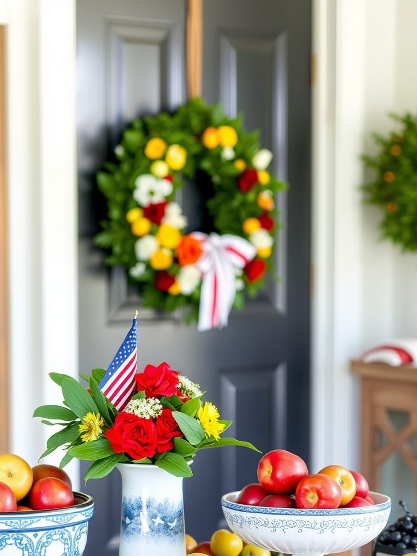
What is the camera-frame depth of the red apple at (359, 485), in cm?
295.1
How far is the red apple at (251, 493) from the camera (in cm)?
291.2
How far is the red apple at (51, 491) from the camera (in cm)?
282.8
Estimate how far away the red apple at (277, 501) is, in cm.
287.8
